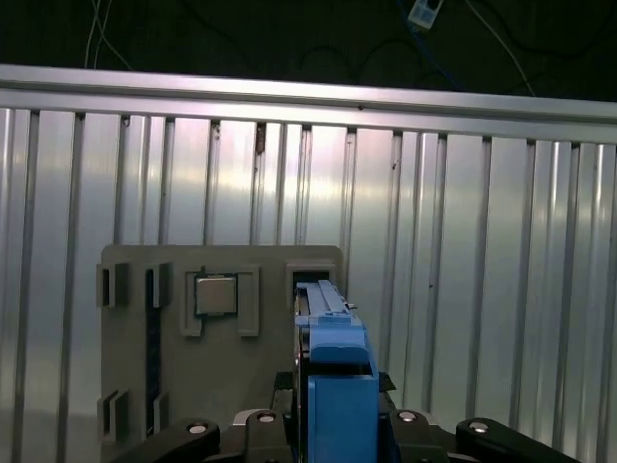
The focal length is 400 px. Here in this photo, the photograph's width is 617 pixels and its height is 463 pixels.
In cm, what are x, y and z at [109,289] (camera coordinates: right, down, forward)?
(-16.3, 4.7, 32.1)

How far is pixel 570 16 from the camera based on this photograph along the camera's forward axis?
1.215 metres

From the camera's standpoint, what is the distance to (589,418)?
354 millimetres

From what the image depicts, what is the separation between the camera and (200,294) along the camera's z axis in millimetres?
327

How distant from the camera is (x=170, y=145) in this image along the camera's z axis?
35.3cm

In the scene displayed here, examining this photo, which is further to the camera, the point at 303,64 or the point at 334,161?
the point at 303,64

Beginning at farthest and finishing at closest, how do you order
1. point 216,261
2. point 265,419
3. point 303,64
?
point 303,64
point 216,261
point 265,419

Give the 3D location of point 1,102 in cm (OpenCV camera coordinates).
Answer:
(-27.1, -11.4, 34.5)

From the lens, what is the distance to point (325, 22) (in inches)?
46.57

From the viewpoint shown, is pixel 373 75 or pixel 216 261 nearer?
pixel 216 261

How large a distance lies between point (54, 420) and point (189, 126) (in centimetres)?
28.5

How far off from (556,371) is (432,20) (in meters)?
1.126

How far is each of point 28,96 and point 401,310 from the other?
37.9cm

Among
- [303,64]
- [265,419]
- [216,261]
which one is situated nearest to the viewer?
[265,419]

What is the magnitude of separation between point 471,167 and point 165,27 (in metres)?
1.141

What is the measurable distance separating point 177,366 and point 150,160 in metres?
0.180

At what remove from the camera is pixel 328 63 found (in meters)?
1.184

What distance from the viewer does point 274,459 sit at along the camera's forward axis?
8.9cm

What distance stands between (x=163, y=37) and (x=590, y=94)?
1.298 m

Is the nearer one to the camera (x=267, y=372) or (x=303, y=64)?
(x=267, y=372)

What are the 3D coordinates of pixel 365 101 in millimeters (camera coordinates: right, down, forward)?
(50, -114, 351)

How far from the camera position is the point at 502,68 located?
3.956 ft

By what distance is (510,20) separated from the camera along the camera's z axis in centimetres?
120.6
